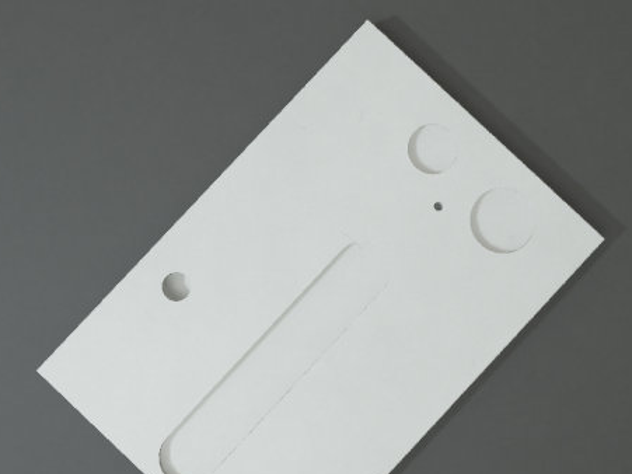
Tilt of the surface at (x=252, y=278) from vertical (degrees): 90
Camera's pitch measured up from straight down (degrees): 1
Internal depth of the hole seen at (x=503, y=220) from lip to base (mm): 3
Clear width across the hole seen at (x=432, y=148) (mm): 22
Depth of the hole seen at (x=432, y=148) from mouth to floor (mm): 3
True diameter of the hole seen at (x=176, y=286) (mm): 13
